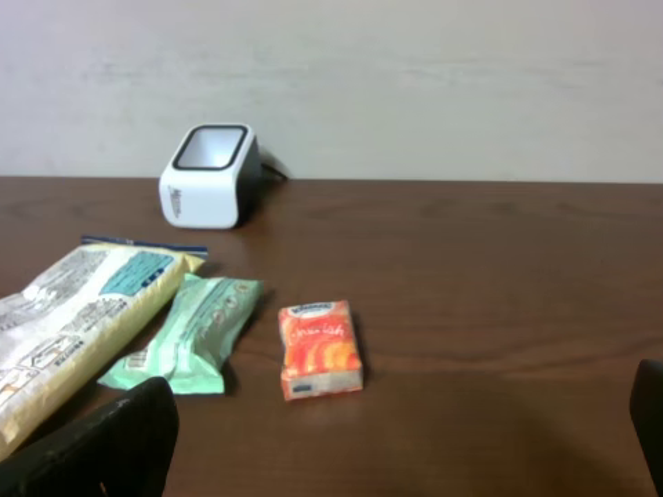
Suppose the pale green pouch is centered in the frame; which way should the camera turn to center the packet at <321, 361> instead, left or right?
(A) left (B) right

(B)

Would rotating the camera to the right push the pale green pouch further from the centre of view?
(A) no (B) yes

(B)

